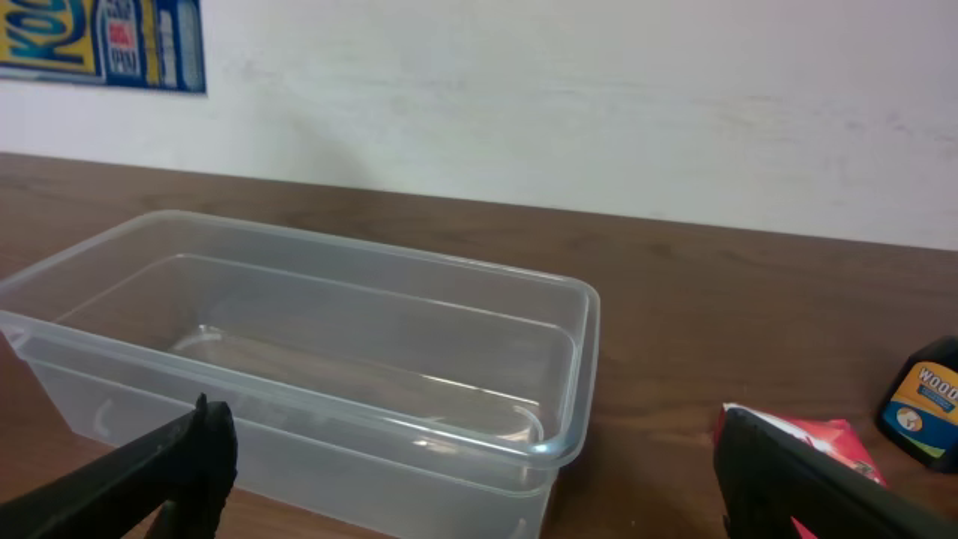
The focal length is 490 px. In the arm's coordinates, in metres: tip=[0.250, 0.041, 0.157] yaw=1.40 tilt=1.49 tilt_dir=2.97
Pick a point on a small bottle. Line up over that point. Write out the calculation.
Small bottle: at (916, 418)
Going straight down, the gripper lands: below the picture
Error right in the picture ≈ 0.267 m
Error up in the picture ≈ 0.150 m
Picture right, in the arm's axes = (cos(yaw), sin(yaw)) = (cos(1.40), sin(1.40)) = (0.170, 0.985)
Picture up, in the arm's axes = (-sin(yaw), cos(yaw)) = (-0.985, 0.170)
Move = error right · picture right + error up · picture up = 0.267 · (0.170, 0.985) + 0.150 · (-0.985, 0.170) = (-0.102, 0.288) m
Target = tip + move = (0.250, 0.041) + (-0.102, 0.288) = (0.148, 0.329) m
Length of the move = √((-0.102)² + 0.288²) = 0.306 m
Lined up already (within 0.02 m)? 0.306 ≥ 0.02, so no
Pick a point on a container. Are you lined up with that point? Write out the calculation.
Container: at (397, 360)
Going straight down, the gripper lands: below the picture
Error right in the picture ≈ -0.059 m
Error up in the picture ≈ 0.207 m
Picture right, in the arm's axes = (cos(yaw), sin(yaw)) = (cos(1.40), sin(1.40)) = (0.170, 0.985)
Picture up, in the arm's axes = (-sin(yaw), cos(yaw)) = (-0.985, 0.170)
Move = error right · picture right + error up · picture up = -0.059 · (0.170, 0.985) + 0.207 · (-0.985, 0.170) = (-0.214, -0.023) m
Target = tip + move = (0.250, 0.041) + (-0.214, -0.023) = (0.036, 0.018) m
Length of the move = √((-0.214)² + (-0.023)²) = 0.215 m
Lined up (within 0.02 m)? 0.215 ≥ 0.02, so no
